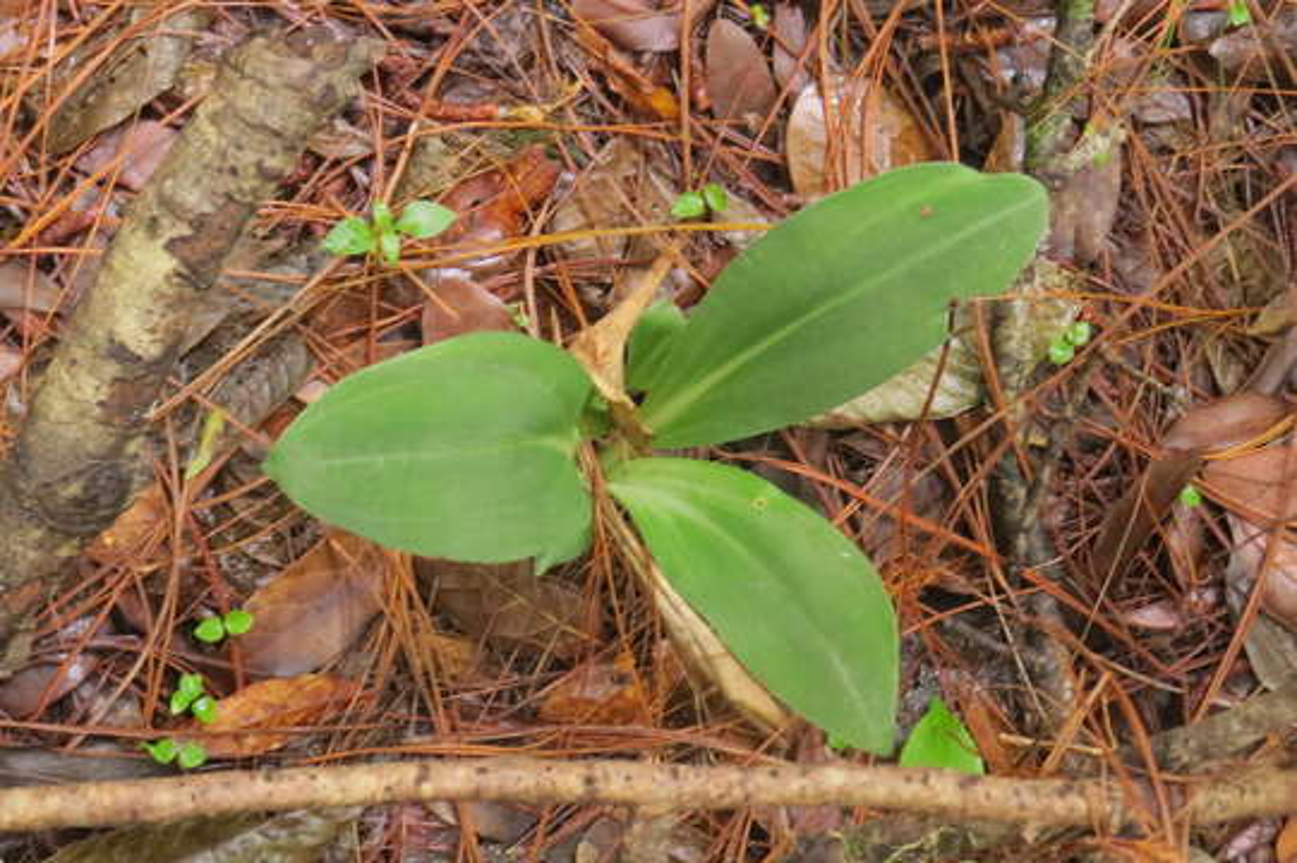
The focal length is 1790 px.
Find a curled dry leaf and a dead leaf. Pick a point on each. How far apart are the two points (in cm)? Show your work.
Curled dry leaf: at (274, 713), depth ≈ 56.3 cm
Dead leaf: at (511, 605), depth ≈ 57.6 cm
Gap across the image ≈ 8.0 cm
Depth gap = 57.6 − 56.3 = 1.3 cm
Total distance = √(gap across the image² + depth gap²) = √(8.0² + 1.3²) = 8.1 cm
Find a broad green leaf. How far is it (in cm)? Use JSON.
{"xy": [840, 298], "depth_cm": 51.3}
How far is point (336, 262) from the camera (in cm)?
58.8
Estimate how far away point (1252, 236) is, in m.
0.65
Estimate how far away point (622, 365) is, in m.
0.55
